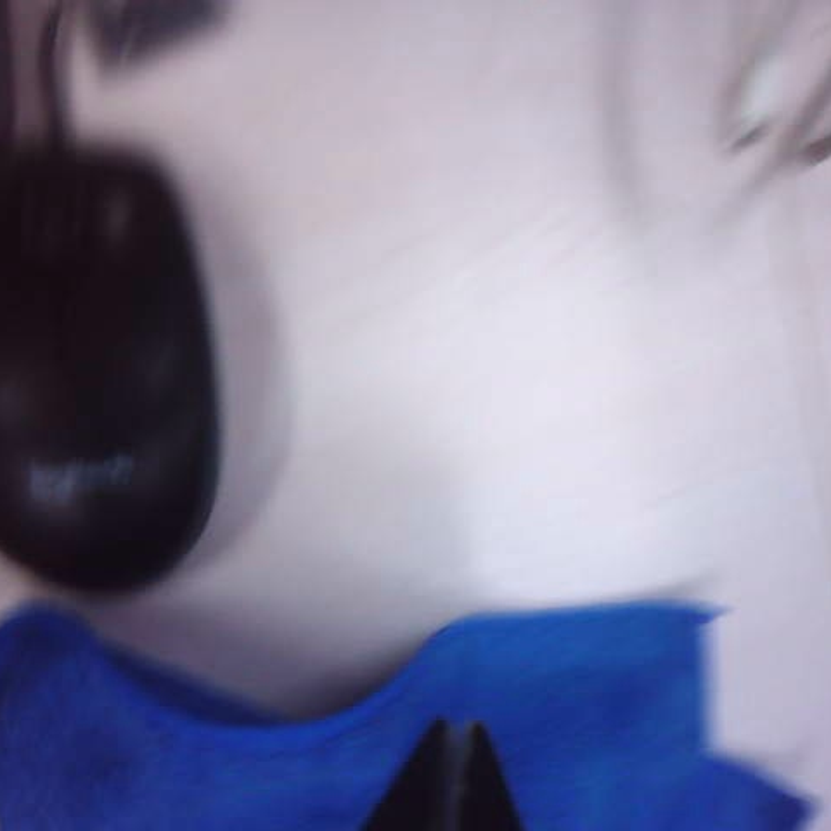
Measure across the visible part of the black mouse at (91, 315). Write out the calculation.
Actual size: about 10.3 cm
Edges: (91, 149), (91, 589)
Apparent size = 589 - 149 = 440 px
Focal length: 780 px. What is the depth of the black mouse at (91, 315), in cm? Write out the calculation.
Distance = focal length * actual size / apparent size = 780 * 10.3 / 440 = 18.3 cm
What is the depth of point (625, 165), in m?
0.258
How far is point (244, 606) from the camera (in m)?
0.215
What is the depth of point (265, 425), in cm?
21.8
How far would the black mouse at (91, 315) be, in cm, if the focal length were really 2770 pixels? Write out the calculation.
Distance = focal length * actual size / apparent size = 2770 * 10.3 / 440 = 64.8 cm
